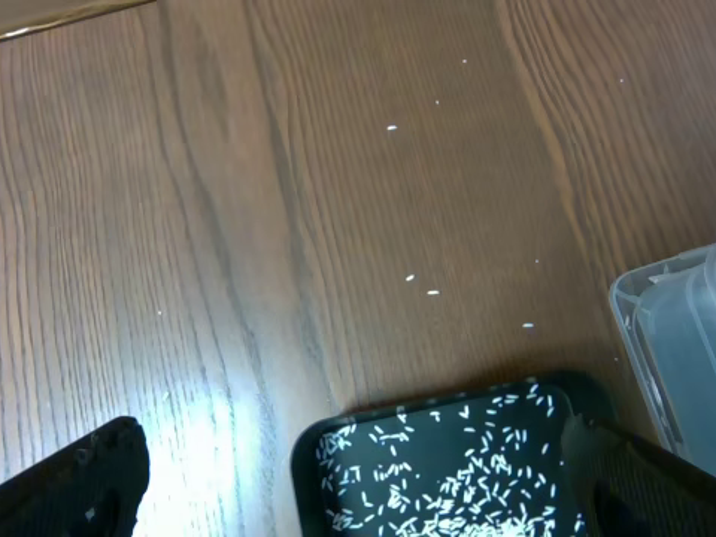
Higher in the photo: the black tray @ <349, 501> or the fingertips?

The fingertips

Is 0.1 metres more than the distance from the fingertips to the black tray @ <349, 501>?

No

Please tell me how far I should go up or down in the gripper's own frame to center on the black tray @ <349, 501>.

Down 0.195 metres

